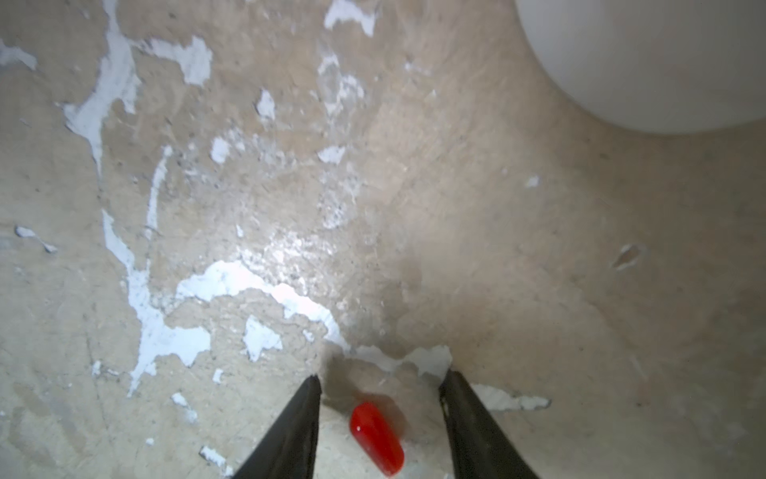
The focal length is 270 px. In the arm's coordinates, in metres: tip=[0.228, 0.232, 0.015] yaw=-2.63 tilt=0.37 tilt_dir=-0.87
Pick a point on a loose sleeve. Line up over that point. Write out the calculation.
Loose sleeve: at (377, 437)
Where the gripper would land: (384, 383)
Gap right in the picture ≈ -0.002 m
Gap up in the picture ≈ -0.015 m
Picture right, in the arm's axes = (cos(yaw), sin(yaw)) = (cos(-2.63), sin(-2.63)) = (-0.872, -0.490)
Picture up, in the arm's axes = (-sin(yaw), cos(yaw)) = (0.490, -0.872)
Move = gap right × picture right + gap up × picture up = -0.002 × (-0.872, -0.490) + (-0.015) × (0.490, -0.872) = (-0.006, 0.014) m
New position = tip + move = (0.228, 0.232) + (-0.006, 0.014) = (0.222, 0.246) m
Length of the move = √((-0.006)² + 0.014²) = 0.015 m
Lined up before the move (within 0.02 m)? 0.015 < 0.02, so yes
